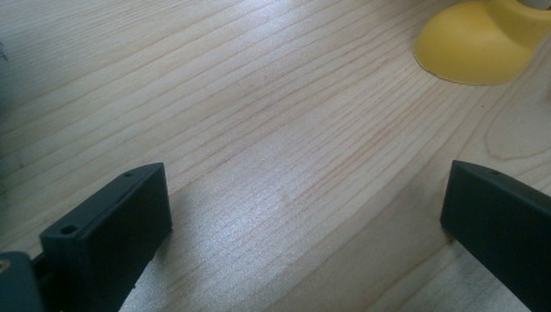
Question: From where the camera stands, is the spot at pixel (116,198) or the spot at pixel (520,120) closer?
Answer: The spot at pixel (116,198).

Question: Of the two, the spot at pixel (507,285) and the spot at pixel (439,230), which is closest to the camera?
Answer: The spot at pixel (507,285).

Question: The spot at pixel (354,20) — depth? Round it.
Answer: 14 centimeters.

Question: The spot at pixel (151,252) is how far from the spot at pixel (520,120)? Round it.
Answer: 15 centimeters.

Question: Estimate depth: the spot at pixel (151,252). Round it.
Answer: 8 centimeters.

